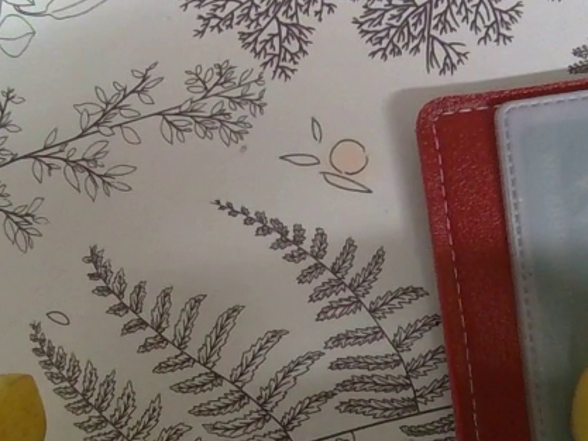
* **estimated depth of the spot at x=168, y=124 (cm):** 11.4
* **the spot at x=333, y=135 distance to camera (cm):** 10.9
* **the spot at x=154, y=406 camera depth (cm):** 11.1
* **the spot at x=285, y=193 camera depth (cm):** 11.0
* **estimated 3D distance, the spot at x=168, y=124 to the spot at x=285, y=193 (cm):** 2.9
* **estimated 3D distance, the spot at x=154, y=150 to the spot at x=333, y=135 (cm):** 3.7
